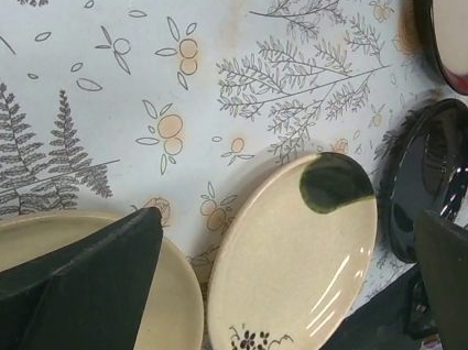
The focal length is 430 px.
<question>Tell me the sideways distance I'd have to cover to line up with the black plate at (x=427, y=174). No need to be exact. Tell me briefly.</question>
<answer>0.12 m right or so.</answer>
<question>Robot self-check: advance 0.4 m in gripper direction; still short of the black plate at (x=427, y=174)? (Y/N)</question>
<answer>N</answer>
